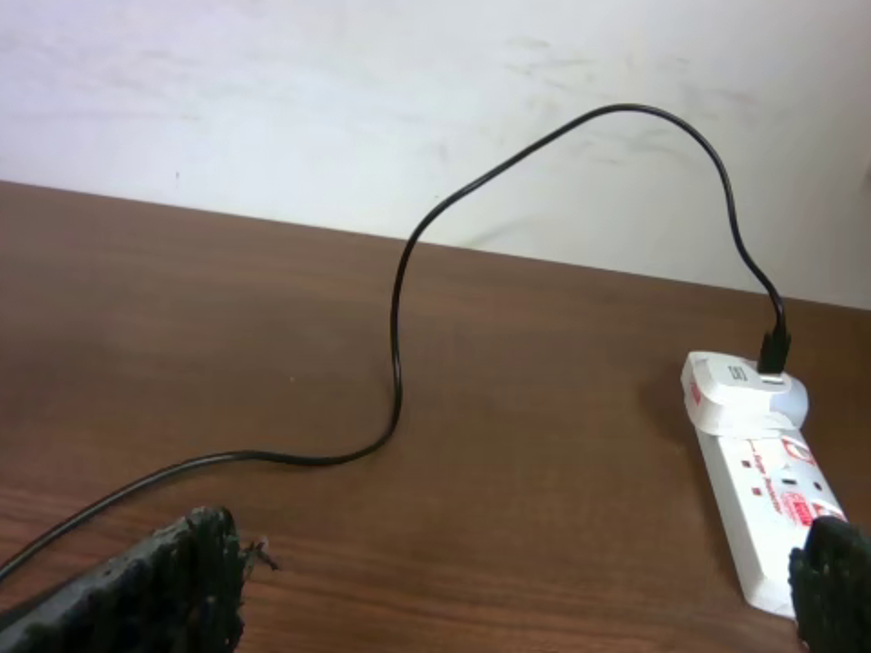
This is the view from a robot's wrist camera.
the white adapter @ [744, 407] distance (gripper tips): 0.295 meters
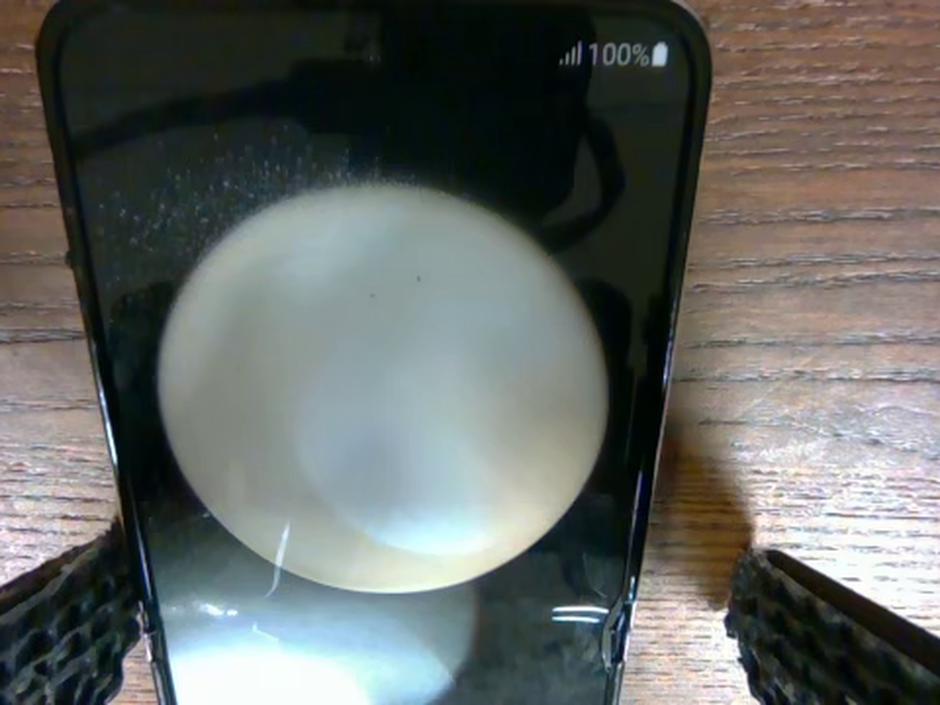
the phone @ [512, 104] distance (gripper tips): 0.067 meters
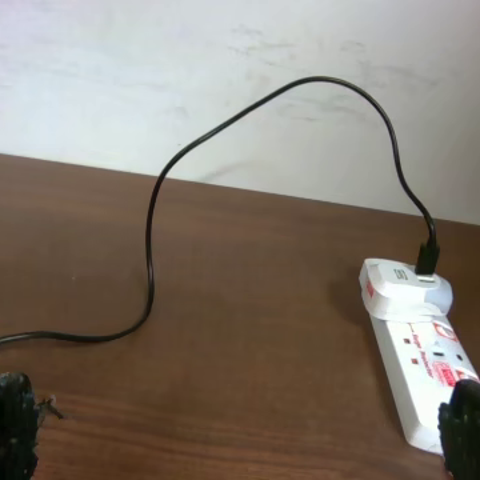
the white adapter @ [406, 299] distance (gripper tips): 0.295 meters
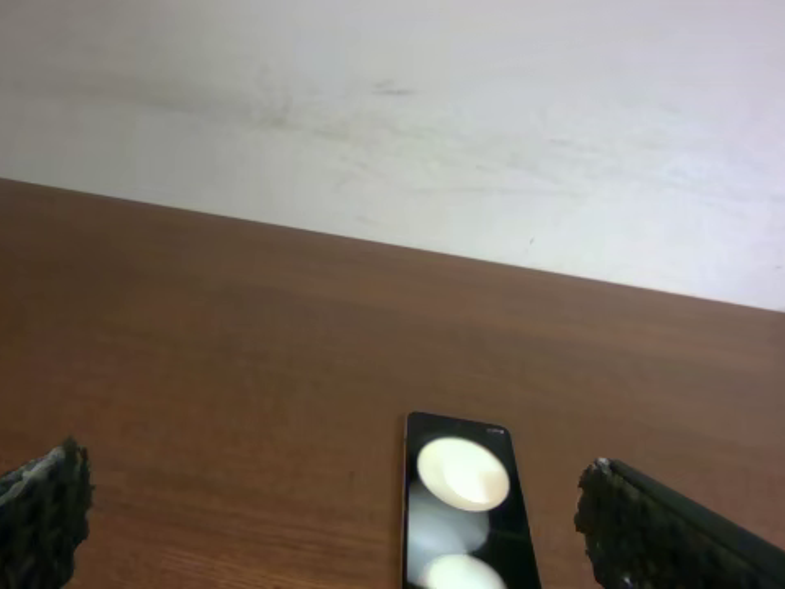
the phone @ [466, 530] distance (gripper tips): 0.223 meters
